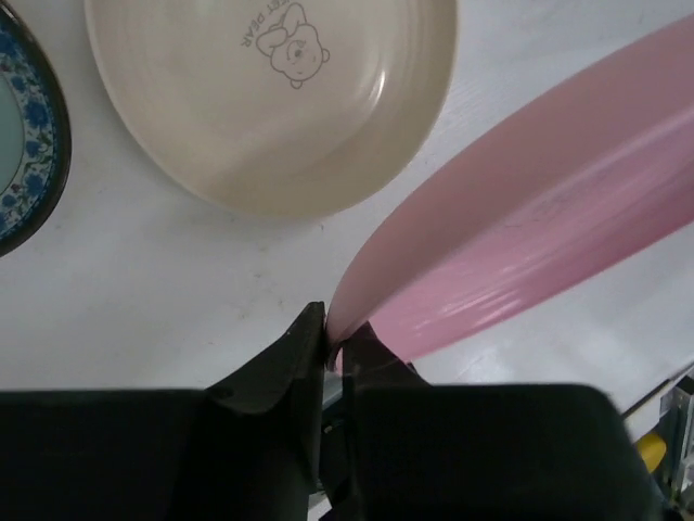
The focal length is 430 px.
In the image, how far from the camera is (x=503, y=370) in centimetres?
48.5

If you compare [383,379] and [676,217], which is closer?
[383,379]

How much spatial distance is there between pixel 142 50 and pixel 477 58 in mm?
214

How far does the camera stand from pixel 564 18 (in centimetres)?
30.8

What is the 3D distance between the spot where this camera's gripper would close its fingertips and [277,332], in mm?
192

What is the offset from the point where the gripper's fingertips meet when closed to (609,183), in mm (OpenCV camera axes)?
(104, -47, 9)

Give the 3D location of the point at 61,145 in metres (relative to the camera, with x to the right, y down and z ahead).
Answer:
(-0.138, -0.057, 0.200)

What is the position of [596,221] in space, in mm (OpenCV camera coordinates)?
(104, -19, 177)

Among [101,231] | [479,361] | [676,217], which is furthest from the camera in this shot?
[479,361]

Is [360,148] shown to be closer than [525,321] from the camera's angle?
Yes

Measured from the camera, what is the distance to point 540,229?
6.76 inches

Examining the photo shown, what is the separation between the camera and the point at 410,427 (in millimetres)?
32

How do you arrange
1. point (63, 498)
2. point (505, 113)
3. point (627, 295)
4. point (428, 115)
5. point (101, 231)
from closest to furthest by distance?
point (63, 498), point (101, 231), point (428, 115), point (505, 113), point (627, 295)

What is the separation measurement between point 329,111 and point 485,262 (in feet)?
0.48

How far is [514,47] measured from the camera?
11.90 inches

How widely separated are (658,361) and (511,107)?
57.4cm

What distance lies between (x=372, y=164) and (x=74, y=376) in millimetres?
242

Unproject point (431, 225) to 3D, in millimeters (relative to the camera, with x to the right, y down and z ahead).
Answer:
(17, -9, 89)

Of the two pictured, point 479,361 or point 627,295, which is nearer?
point 479,361

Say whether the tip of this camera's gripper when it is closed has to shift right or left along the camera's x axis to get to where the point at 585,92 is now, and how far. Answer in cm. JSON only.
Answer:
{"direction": "right", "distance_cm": 4.9}

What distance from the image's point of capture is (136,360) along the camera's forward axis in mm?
291

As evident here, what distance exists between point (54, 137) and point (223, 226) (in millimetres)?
101

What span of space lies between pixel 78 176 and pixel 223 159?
3.04 inches

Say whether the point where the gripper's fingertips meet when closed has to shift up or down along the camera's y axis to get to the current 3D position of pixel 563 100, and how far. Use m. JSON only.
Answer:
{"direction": "up", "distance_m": 0.047}

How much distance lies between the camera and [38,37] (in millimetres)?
196

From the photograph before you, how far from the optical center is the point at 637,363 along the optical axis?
63.5 cm

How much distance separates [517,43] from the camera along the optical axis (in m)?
0.30
